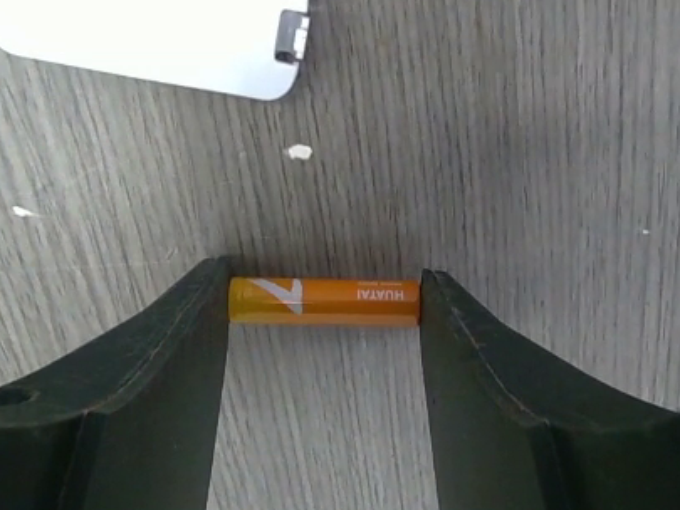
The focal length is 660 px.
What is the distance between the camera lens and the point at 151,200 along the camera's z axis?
0.143m

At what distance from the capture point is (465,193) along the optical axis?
14.8cm

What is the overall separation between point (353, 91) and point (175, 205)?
0.152 feet

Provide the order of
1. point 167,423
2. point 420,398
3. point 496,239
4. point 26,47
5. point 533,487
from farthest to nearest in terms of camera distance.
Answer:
point 420,398, point 496,239, point 26,47, point 167,423, point 533,487

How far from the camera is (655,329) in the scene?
169 mm

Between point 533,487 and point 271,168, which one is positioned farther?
point 271,168

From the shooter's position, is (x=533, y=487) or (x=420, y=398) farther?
(x=420, y=398)

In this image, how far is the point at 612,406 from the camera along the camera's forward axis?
7.2 cm

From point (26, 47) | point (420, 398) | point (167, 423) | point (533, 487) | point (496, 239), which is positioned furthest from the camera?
point (420, 398)

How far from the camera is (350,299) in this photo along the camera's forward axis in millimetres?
146

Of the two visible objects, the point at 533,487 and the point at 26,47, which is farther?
the point at 26,47

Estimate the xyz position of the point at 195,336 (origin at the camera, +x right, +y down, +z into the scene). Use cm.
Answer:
(-2.3, 1.3, 10.8)

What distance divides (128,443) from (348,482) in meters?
0.120

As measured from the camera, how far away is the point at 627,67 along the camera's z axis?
137 millimetres

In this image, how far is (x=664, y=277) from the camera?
0.530 feet

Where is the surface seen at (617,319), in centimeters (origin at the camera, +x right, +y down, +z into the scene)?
(6.9, 1.6, 16.6)

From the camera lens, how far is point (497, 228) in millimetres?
152

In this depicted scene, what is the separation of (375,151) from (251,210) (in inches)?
1.20

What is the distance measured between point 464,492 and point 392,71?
81 mm

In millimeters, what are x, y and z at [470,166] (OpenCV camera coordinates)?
(29, -20, 145)

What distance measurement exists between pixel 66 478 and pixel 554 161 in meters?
0.119

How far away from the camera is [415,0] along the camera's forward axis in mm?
127
